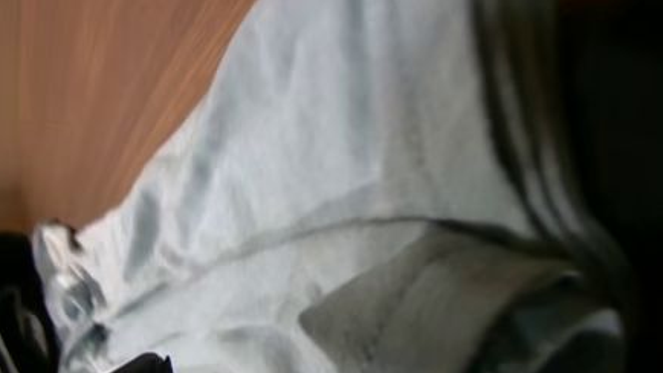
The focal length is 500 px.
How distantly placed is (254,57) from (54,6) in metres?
0.303

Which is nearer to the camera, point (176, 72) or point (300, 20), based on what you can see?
point (300, 20)

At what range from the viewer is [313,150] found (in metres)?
0.139

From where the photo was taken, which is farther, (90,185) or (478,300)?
(90,185)

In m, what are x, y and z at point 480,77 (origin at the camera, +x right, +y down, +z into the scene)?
(0.028, -0.021, 0.093)

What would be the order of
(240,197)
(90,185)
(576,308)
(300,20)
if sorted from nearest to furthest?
1. (576,308)
2. (300,20)
3. (240,197)
4. (90,185)

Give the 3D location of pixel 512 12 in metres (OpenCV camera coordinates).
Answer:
(0.032, -0.031, 0.087)

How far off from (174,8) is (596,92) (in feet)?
0.589

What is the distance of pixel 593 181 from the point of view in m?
0.081

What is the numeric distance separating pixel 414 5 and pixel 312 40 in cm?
3.7

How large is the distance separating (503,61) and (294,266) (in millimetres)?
94

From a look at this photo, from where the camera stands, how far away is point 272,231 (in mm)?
166

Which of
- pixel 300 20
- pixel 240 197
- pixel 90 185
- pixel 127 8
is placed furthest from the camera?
pixel 90 185

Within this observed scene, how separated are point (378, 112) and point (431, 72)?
1.8cm

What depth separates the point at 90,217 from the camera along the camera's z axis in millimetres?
413

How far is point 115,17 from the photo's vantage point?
10.75 inches

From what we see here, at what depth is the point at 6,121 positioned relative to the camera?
0.725 meters

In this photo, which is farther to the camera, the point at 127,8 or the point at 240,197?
the point at 127,8

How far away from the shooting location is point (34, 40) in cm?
46.7

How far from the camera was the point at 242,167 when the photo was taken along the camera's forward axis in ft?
0.568

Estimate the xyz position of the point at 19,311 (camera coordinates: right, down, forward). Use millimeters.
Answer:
(-338, 135, 549)

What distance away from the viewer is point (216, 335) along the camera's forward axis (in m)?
0.213

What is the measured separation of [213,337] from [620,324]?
0.174 meters
